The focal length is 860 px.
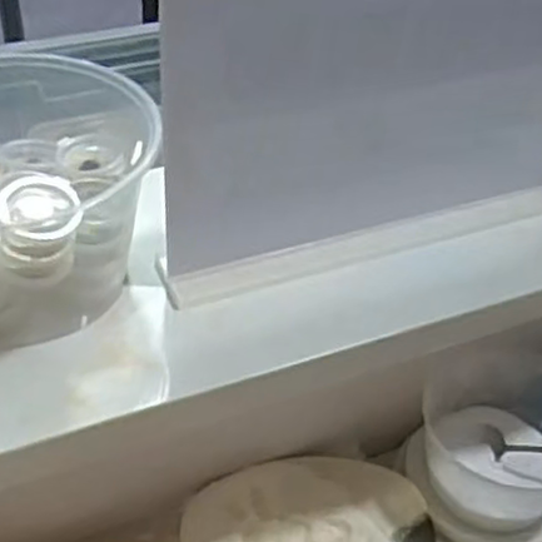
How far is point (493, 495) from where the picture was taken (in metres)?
0.679

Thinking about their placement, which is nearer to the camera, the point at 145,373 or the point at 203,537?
the point at 145,373

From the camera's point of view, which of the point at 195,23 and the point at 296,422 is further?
the point at 296,422

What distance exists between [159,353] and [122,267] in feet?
0.228

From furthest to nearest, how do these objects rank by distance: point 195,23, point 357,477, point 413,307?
point 357,477 → point 413,307 → point 195,23

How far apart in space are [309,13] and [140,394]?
22.3 centimetres

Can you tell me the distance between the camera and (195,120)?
46.6cm

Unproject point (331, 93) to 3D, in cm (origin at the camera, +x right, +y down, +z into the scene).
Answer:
(3.5, -10.4, 50.2)

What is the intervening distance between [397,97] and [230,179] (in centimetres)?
11.7

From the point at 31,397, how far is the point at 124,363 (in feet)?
0.173

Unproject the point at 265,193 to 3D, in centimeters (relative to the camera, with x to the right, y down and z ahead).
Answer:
(-0.3, -4.7, 52.5)

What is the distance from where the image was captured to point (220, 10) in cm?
43.4

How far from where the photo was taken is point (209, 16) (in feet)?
1.418

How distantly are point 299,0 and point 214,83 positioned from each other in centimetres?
6.2

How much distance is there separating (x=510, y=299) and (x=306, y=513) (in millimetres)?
264

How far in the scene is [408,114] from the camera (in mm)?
543

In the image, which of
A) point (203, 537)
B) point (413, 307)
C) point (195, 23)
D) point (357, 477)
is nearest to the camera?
point (195, 23)

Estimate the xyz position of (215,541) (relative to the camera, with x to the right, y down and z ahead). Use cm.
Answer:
(-4.2, 20.6, 66.1)

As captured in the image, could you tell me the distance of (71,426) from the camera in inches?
17.94

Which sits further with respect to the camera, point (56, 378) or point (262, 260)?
point (262, 260)

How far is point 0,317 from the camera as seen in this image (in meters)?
0.490

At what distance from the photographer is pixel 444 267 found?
0.561 meters

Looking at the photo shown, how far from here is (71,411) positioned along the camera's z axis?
1.512 feet
